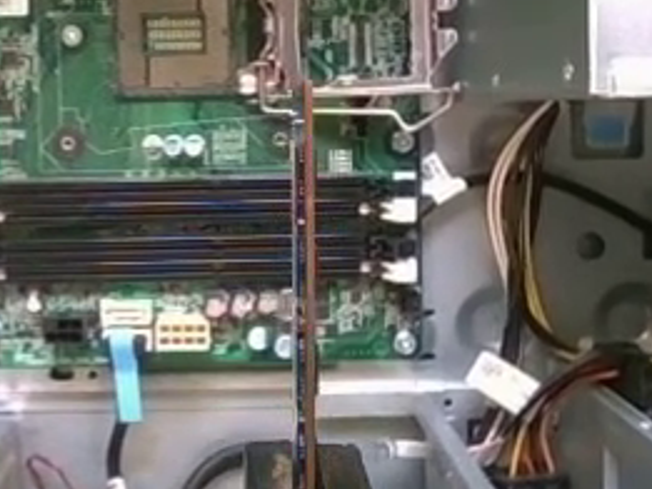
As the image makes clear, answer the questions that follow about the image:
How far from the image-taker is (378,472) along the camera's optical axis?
1.230 feet

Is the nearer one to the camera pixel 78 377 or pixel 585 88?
pixel 585 88

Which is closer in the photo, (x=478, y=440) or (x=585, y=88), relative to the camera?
(x=585, y=88)

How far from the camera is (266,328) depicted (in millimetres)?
353

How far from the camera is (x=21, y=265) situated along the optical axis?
34.0 cm

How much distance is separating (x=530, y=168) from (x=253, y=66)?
10.3cm

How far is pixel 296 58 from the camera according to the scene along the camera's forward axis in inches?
13.26

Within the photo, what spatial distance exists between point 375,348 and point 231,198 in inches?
2.99

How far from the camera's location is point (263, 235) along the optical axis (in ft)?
1.138

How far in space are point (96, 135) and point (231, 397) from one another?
110 mm

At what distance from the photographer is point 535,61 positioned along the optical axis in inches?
9.74

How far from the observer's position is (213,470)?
0.369 meters

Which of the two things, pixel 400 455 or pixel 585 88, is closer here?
pixel 585 88

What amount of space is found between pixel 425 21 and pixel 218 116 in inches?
3.11

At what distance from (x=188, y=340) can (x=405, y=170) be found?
0.318 ft

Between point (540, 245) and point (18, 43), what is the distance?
0.202 meters

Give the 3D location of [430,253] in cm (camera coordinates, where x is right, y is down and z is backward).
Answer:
(3.8, 0.3, -36.9)

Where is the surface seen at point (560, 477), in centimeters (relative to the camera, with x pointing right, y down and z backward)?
(7.8, 7.8, -34.8)

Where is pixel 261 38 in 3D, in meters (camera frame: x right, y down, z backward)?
(-0.023, -0.072, -0.342)

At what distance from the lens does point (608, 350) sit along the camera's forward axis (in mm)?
322

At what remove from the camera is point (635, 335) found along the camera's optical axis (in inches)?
14.92
